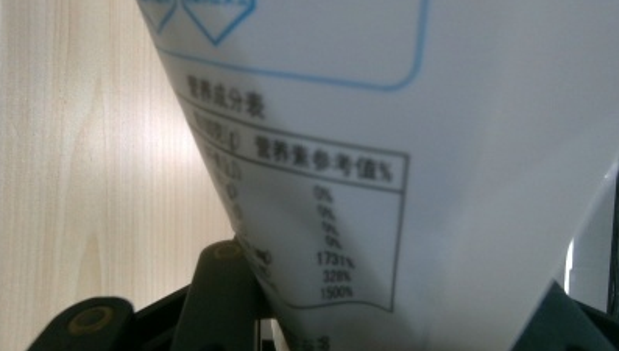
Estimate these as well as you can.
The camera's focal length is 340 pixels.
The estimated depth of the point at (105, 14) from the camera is 7.3 in.
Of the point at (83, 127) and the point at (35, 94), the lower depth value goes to the point at (35, 94).
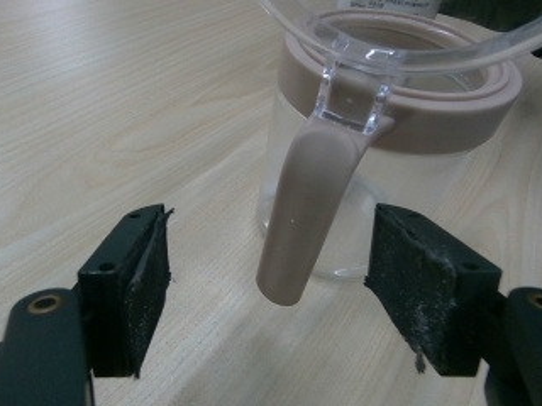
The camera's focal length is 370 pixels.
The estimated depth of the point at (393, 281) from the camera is 3.6 in.
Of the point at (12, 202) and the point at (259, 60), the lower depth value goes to the point at (12, 202).
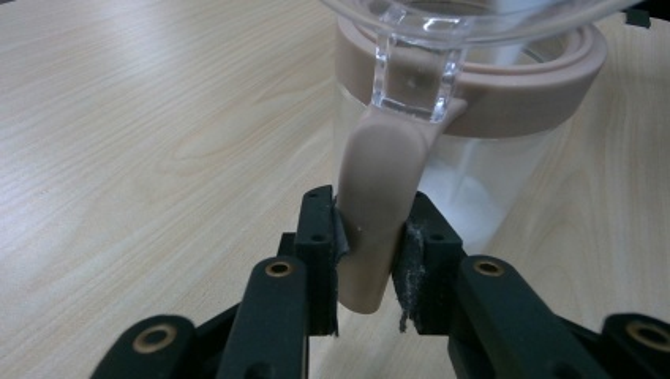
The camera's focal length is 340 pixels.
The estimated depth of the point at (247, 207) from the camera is 6.8 in.
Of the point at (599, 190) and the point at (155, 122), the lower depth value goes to the point at (599, 190).
